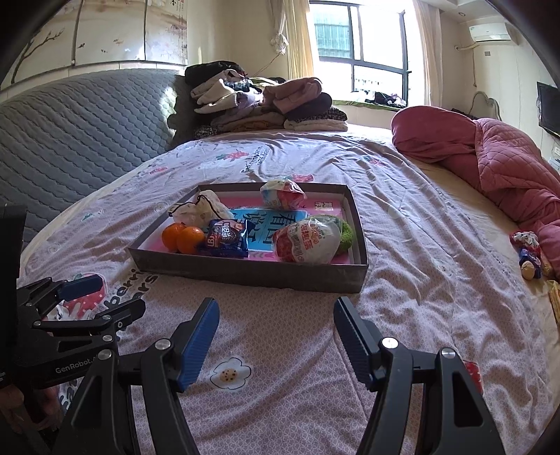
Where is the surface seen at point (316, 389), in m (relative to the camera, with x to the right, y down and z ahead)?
(0.030, 0.110, 0.135)

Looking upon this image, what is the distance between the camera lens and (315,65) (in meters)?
1.903

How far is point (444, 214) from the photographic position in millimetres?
314

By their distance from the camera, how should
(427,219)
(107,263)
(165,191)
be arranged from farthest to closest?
(165,191) → (427,219) → (107,263)

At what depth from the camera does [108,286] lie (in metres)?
0.222

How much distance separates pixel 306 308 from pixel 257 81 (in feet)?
6.487

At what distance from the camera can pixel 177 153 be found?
79.6 centimetres

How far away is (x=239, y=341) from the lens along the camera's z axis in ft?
0.561

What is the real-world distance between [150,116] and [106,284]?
1074 millimetres

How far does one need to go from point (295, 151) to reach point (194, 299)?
59.5 cm

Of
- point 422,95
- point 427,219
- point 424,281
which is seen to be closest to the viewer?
point 424,281

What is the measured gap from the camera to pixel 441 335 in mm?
146

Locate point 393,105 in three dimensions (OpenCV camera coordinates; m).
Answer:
(1.579, -1.905, 2.174)

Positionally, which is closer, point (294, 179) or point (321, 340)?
point (321, 340)

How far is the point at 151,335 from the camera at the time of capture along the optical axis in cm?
17.3

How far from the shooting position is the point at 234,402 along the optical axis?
0.426ft

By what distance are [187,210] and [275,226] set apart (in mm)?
131

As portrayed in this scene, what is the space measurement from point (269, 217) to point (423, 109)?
2.650ft

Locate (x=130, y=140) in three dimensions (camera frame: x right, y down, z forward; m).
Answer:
(-0.698, -0.491, 0.748)

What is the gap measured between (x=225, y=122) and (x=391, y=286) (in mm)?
1382

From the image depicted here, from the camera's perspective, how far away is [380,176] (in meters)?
0.477

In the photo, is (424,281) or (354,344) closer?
(354,344)

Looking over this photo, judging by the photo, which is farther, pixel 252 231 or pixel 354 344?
pixel 252 231
